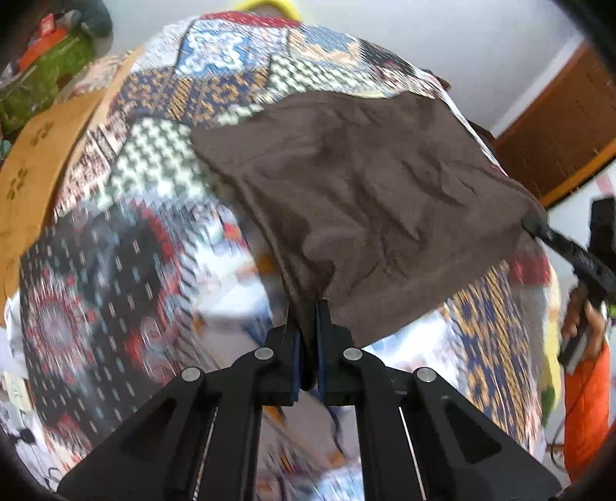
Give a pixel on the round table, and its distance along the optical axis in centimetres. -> Round table not visible.
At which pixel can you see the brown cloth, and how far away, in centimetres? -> x=370, y=200, 15.6 centimeters
